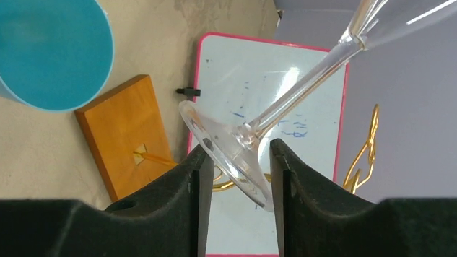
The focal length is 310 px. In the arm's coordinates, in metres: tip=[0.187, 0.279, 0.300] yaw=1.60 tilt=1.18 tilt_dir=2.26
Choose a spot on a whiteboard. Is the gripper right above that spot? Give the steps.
Whiteboard: at (250, 68)
Where the gripper would land: (64, 108)
Offset right in the picture ≈ 0.401 m
Offset up in the picture ≈ -0.036 m (as if seen from straight overhead; perspective puts the point's pixel above the landing spot)
Picture right, in the arm's axes = (cos(yaw), sin(yaw)) = (cos(1.60), sin(1.60)) = (-0.029, 1.000)
Picture up, in the arm's axes = (-sin(yaw), cos(yaw)) = (-1.000, -0.029)
Move = offset right × picture right + offset up × picture up = 0.401 × (-0.029, 1.000) + (-0.036) × (-1.000, -0.029) = (0.024, 0.402) m
Target = tip + move = (0.187, 0.279) + (0.024, 0.402) = (0.211, 0.681) m
Length of the move = √(0.024² + 0.402²) = 0.403 m
Lined up (within 0.02 m)? 0.403 ≥ 0.02, so no
